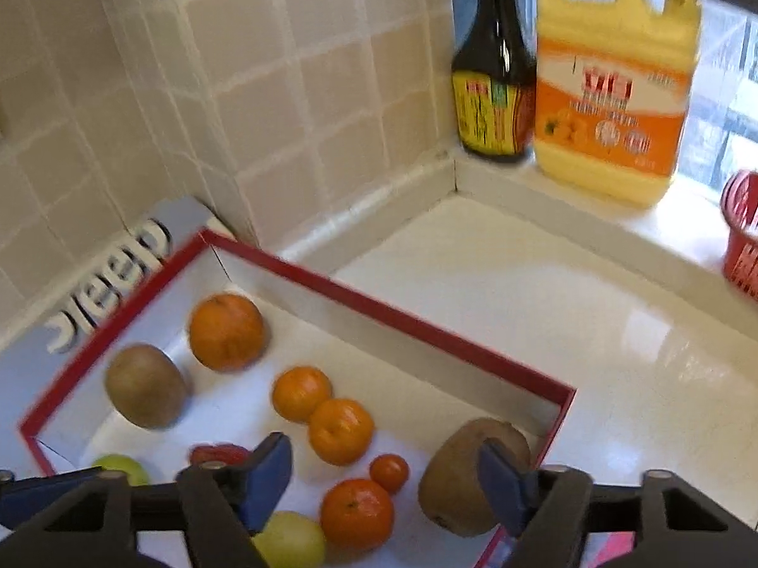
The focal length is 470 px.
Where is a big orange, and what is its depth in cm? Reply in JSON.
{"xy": [227, 331], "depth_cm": 31.2}
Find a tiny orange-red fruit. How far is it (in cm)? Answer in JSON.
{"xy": [389, 473], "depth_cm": 26.6}
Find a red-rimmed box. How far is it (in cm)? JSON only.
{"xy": [283, 270], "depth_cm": 32.4}
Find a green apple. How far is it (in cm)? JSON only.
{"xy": [290, 544], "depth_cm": 22.5}
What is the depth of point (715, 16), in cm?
25.6
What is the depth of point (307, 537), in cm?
23.0
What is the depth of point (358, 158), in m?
0.414
